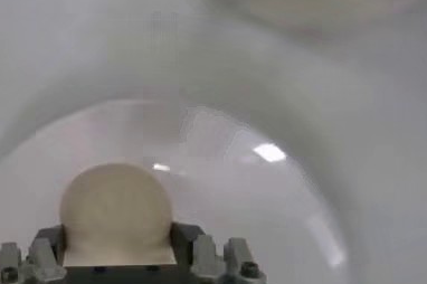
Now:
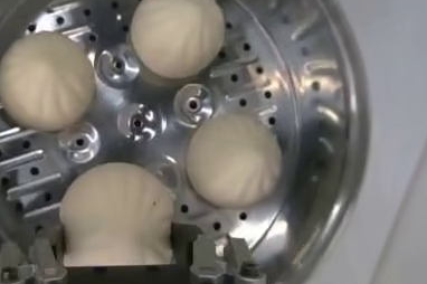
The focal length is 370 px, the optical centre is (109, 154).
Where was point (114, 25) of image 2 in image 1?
out of view
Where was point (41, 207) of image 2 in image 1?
out of view
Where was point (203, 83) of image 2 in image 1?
out of view
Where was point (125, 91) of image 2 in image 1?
out of view
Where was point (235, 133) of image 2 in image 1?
out of view
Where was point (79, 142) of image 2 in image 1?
out of view
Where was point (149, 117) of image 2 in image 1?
out of view
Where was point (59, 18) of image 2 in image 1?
out of view
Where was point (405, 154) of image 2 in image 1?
out of view
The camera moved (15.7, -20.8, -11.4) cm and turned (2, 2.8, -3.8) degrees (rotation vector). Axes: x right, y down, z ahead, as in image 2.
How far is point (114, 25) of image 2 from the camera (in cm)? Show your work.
In image 1: out of view, so can't triangulate
Depth ~ 31.4 cm
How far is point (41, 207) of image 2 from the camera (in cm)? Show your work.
In image 1: out of view, so can't triangulate
Depth ~ 29.7 cm
